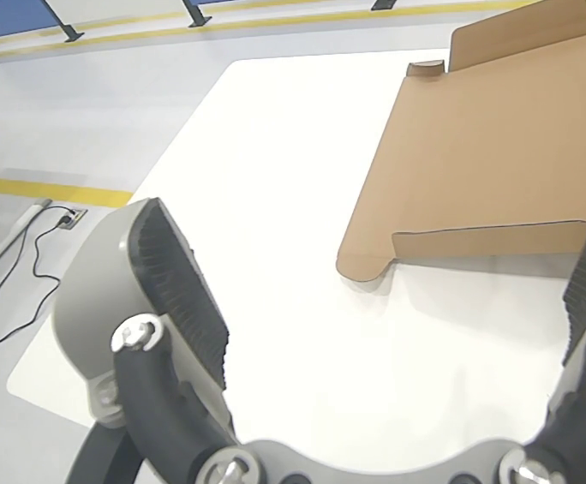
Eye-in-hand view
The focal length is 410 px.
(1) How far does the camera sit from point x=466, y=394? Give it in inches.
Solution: 12.6 inches.
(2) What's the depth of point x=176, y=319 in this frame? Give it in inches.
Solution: 4.1 inches.
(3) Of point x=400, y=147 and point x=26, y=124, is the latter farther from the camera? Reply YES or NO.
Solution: YES.
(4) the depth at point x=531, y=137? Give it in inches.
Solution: 14.6 inches.
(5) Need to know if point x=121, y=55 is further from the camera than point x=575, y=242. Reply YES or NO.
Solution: YES.
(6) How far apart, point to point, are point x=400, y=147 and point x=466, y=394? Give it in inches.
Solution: 11.3 inches.
